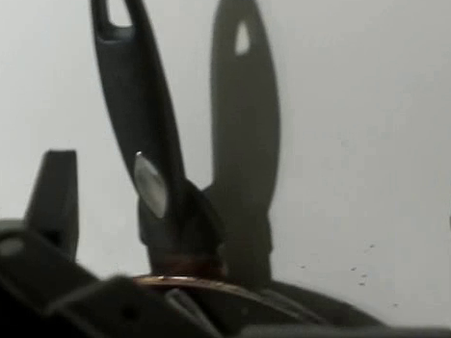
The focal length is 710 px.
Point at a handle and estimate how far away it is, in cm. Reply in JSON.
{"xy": [177, 223], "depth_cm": 31.9}
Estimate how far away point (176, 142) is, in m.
0.302
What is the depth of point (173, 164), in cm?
30.3
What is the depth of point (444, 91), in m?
0.306
